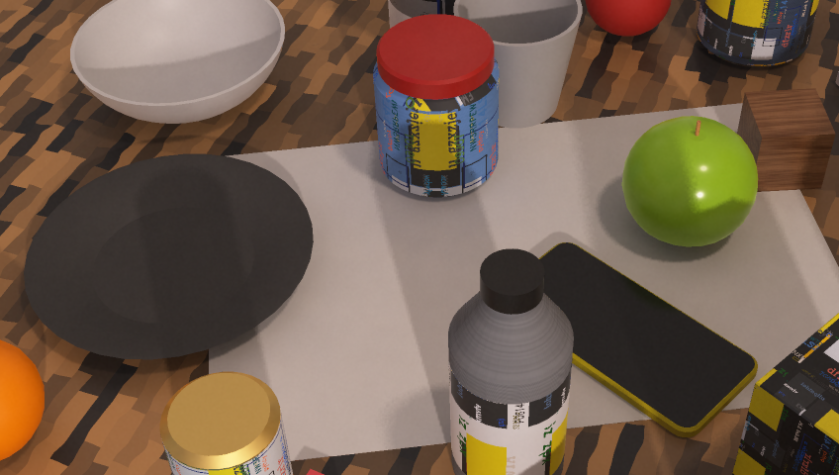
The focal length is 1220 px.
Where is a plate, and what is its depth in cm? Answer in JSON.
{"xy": [168, 256], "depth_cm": 78.6}
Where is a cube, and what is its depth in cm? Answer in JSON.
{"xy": [787, 138], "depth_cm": 78.2}
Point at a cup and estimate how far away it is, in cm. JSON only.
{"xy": [527, 63], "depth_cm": 81.8}
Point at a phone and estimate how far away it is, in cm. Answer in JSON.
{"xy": [644, 343], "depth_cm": 71.5}
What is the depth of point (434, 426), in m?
0.689
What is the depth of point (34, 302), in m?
0.744
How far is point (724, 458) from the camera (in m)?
0.667
